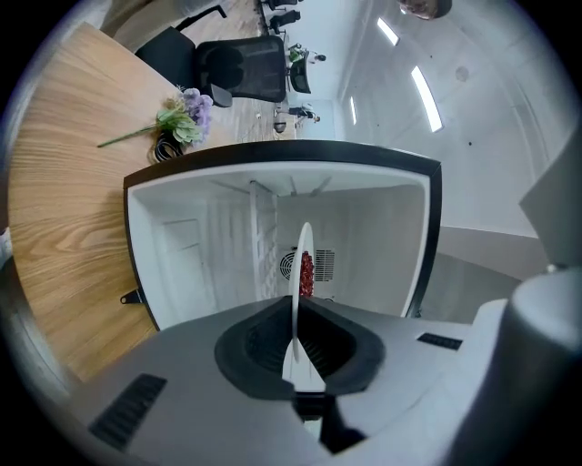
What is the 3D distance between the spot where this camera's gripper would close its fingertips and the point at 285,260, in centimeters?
22.4

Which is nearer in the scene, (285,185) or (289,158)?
(289,158)

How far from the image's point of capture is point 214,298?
0.359 meters

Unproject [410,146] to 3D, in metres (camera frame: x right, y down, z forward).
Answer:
(2.636, -1.926, 2.215)

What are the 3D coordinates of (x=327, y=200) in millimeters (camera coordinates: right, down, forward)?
(82, -74, 315)

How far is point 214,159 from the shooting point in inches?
4.59

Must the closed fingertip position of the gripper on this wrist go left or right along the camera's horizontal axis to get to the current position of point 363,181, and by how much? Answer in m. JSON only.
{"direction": "right", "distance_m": 0.072}

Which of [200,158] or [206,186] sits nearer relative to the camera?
[200,158]

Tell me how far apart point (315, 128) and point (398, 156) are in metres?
5.153

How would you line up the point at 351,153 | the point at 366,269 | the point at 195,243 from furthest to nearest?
the point at 195,243
the point at 366,269
the point at 351,153

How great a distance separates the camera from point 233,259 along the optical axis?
344mm

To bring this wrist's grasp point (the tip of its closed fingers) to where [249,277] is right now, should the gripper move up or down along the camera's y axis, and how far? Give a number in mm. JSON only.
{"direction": "down", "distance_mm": 69}

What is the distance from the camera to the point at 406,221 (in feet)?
0.450

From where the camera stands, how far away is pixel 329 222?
323mm

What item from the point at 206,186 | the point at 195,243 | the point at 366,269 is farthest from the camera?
the point at 195,243

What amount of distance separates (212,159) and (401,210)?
0.223 m

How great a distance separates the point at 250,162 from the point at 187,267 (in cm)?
30.1

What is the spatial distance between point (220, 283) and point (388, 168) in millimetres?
441

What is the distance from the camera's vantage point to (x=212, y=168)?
11.7 cm

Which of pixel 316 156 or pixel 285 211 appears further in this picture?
pixel 285 211

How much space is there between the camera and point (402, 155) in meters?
0.104

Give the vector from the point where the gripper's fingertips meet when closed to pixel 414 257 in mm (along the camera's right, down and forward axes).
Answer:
(131, -24, 17)

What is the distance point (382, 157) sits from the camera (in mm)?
107

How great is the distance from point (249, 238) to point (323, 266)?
19.9 cm

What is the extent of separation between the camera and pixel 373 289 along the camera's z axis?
0.689 ft

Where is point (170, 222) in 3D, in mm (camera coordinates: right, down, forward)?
(-249, -19, 224)

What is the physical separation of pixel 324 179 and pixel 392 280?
0.542 ft
